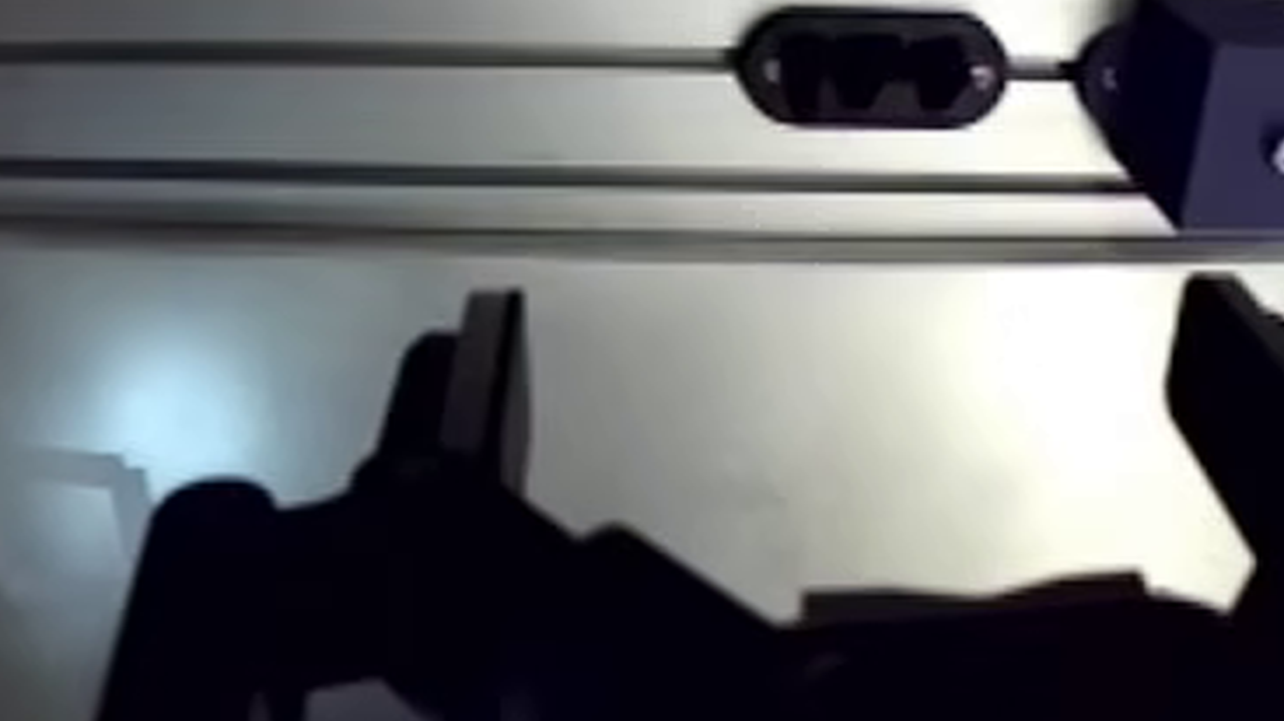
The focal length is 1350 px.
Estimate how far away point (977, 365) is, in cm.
55.9
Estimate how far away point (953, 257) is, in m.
0.538
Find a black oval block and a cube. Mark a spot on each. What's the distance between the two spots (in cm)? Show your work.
Black oval block: at (869, 68), depth ≈ 49.2 cm
Cube: at (1254, 113), depth ≈ 44.9 cm
Difference across the image ≈ 13.9 cm
Depth difference = 49.2 − 44.9 = 4.3 cm
Total distance = √(difference across the image² + depth difference²) = √(13.9² + 4.3²) = 14.5 cm
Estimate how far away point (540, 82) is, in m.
0.511
